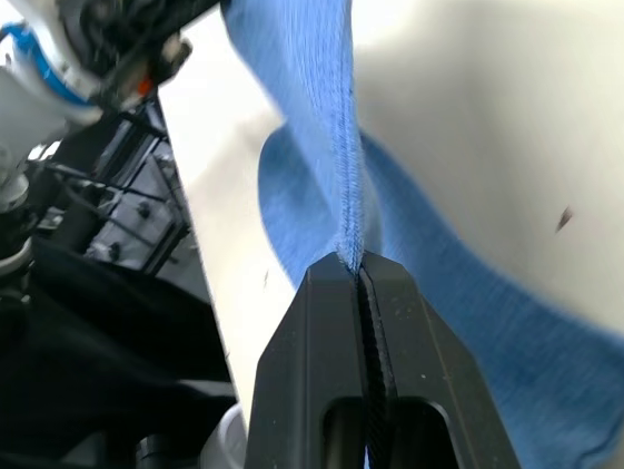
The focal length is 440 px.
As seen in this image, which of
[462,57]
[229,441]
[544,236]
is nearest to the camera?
[544,236]

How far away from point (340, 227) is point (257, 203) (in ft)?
0.643

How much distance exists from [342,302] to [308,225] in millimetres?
146

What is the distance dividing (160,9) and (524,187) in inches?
7.02

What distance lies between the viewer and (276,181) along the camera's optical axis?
9.73 inches

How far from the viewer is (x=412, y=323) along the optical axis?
0.221 feet

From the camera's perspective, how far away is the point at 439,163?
188 millimetres

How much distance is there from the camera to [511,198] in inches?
6.26

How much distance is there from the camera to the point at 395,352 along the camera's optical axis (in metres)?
0.063

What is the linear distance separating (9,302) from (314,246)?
0.832ft

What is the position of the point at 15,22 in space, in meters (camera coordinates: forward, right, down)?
(0.224, -0.158, -0.112)

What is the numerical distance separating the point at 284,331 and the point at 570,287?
0.108 m

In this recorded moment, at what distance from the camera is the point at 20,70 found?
23.3 cm

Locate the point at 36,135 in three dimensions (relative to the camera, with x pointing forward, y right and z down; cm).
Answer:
(26.0, -16.8, -6.0)

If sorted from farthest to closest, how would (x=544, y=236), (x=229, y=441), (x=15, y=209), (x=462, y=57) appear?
(x=229, y=441), (x=15, y=209), (x=462, y=57), (x=544, y=236)

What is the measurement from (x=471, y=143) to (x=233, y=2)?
128 millimetres

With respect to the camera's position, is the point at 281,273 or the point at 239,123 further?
the point at 239,123

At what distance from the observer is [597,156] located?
5.70 inches

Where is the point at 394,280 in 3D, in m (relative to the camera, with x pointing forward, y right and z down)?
(0.077, 0.014, 0.008)

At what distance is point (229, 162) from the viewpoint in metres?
0.329

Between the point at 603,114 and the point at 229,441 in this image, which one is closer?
the point at 603,114

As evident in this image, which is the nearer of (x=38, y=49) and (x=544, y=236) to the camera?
(x=544, y=236)

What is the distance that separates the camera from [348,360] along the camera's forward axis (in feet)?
0.201
